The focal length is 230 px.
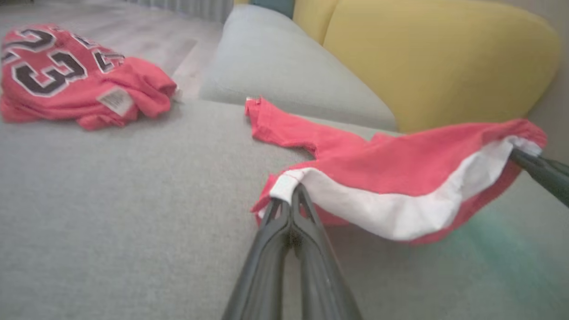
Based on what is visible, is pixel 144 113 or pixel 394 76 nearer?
pixel 144 113

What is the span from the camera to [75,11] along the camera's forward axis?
2.02 meters

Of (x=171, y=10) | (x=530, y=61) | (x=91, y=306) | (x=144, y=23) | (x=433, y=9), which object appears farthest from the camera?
(x=171, y=10)

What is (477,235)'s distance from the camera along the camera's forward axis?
24.3 centimetres

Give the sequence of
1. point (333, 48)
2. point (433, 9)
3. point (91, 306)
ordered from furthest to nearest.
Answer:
point (333, 48), point (433, 9), point (91, 306)

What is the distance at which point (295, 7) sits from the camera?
94.29 inches

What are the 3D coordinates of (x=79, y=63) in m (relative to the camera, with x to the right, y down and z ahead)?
(-0.267, -0.125, 0.293)

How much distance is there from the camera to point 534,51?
19.98 inches

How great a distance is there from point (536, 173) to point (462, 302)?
5.21 inches

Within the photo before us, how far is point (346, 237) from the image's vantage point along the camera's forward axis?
20.1 centimetres

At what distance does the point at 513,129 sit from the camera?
19.9 centimetres

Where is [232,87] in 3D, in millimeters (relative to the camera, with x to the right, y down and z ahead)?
(-124, -170, 546)

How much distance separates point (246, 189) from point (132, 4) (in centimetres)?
374.6

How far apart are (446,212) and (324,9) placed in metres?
1.73

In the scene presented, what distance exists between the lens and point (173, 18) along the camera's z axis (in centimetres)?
267.7

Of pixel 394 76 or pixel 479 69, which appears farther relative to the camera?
pixel 394 76

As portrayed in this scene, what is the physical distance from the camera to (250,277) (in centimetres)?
6.0

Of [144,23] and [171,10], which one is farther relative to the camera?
[171,10]

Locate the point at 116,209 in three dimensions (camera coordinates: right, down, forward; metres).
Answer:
(-0.131, 0.039, 0.175)

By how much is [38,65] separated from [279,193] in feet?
1.14

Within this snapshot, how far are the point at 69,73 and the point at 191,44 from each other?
200.2 cm

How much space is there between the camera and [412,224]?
0.15 m

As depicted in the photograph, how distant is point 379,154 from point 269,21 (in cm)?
157.2
